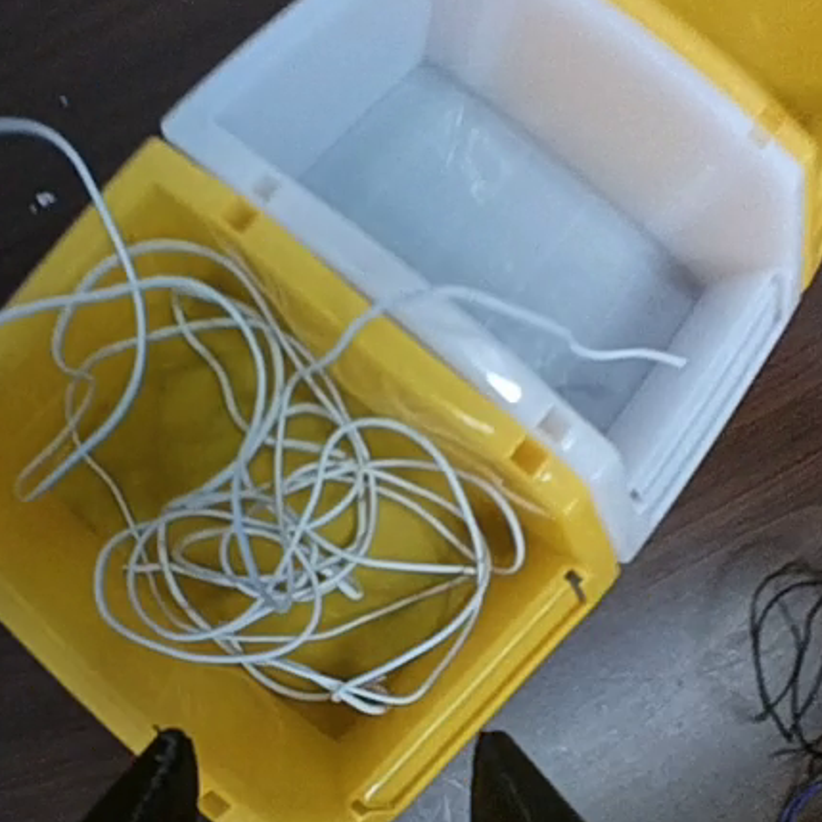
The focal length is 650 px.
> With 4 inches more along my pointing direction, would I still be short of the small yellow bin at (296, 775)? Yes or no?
no
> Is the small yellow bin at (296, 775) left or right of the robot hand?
left
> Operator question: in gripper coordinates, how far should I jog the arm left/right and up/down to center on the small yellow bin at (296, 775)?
left by 0.4 inches / down by 2.9 inches
